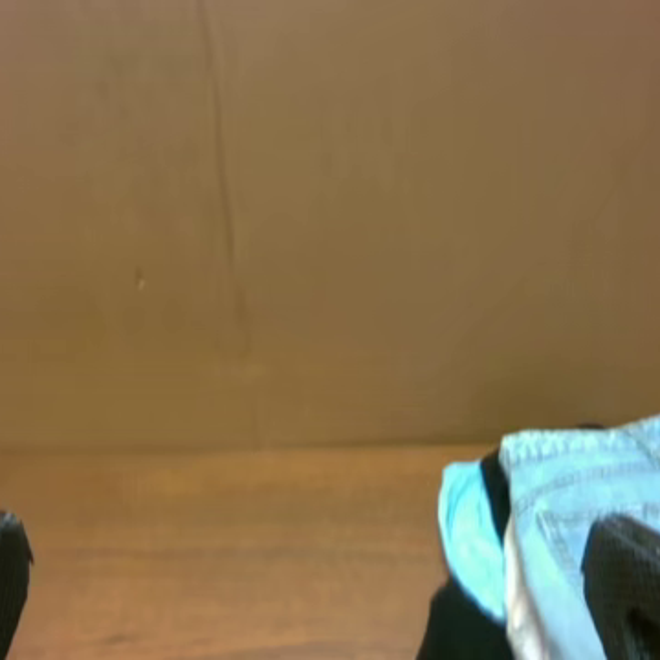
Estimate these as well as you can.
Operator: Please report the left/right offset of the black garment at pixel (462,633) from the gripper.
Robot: Right: 11.7 cm.
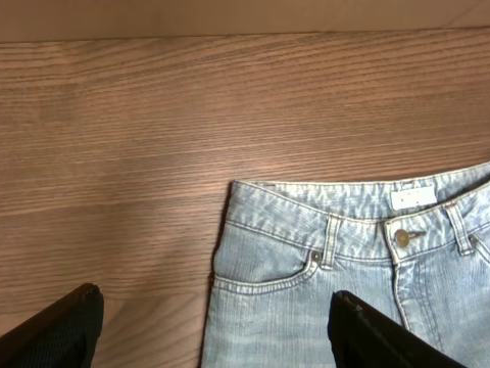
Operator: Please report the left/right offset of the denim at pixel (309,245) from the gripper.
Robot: Right: 9.0 cm.
